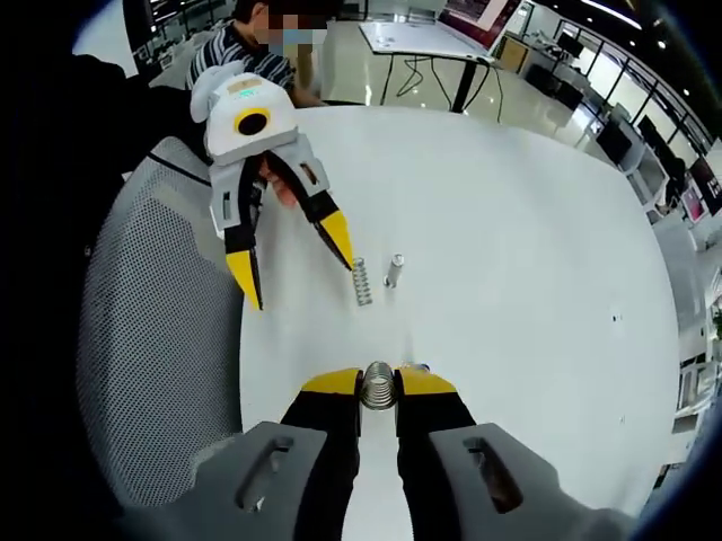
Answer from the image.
[request] If you measured straight from the point at x=482, y=160 to the point at x=364, y=298 with a ruler, what would you get (cm)? Number only.
[reply] 33
[request] What's the distance between the point at x=538, y=104 and the point at x=377, y=307 (cm)? Number only.
[reply] 413
[request] Next, the distance between the point at x=483, y=188 and the point at x=280, y=285. In cm, please. Number only.
[reply] 33
[request] closer one? the point at x=538, y=104 / the point at x=280, y=285
[reply] point at x=280, y=285
[request] Say the depth of the point at x=377, y=307. In cm, please. Number only.
[reply] 26
[request] What's the distance from my viewpoint to the point at x=482, y=160 (cm)? Number only.
[reply] 37
[request] the depth at the point at x=364, y=298 (cm)? Number only.
[reply] 26
[request] the depth at the point at x=295, y=373 (cm)? Number only.
[reply] 22
